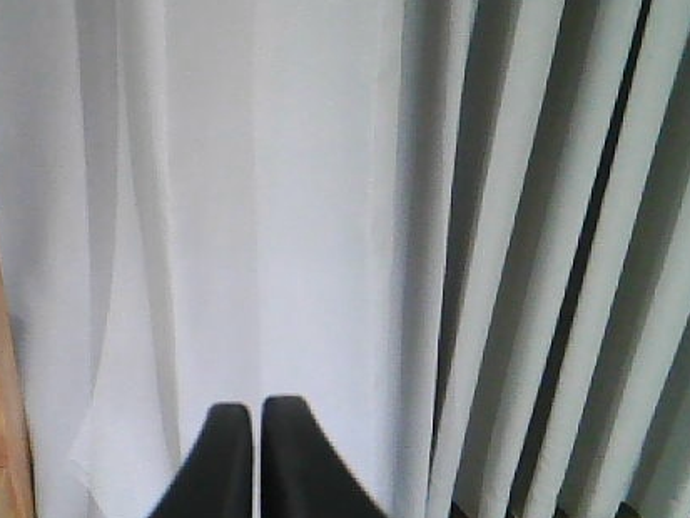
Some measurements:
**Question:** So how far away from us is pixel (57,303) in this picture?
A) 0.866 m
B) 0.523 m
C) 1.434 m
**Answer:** A

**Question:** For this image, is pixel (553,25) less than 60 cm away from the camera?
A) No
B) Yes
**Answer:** A

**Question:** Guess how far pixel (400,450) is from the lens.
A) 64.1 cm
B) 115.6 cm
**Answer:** B

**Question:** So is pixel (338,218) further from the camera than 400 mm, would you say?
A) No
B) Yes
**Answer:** B

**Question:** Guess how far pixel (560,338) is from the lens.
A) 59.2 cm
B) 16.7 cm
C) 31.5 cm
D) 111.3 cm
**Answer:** D

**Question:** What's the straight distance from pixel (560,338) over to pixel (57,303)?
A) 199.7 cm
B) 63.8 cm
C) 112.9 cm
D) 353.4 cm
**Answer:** B

